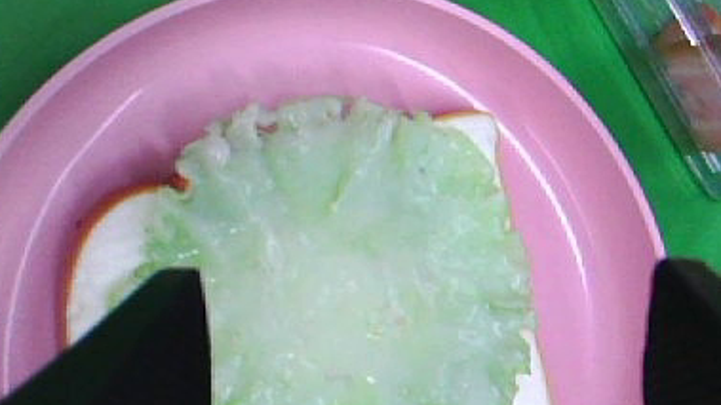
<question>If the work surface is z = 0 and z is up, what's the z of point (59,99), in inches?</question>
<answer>Its height is 1.2 inches.</answer>
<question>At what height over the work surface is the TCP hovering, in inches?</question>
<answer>The tips are 6.5 inches up.</answer>
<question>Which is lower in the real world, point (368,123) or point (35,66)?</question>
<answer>Point (35,66) is lower.</answer>
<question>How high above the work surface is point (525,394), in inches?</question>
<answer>Its height is 1.0 inches.</answer>
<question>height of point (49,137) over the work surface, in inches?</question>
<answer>Its height is 0.9 inches.</answer>
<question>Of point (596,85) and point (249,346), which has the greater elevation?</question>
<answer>Point (249,346) is higher.</answer>
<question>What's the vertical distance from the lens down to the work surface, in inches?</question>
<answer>The camera is at 11.1 inches.</answer>
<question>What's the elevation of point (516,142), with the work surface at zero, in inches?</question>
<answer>Its height is 0.6 inches.</answer>
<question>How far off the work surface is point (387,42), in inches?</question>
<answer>Its height is 0.8 inches.</answer>
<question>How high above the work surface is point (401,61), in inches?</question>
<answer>Its height is 0.7 inches.</answer>
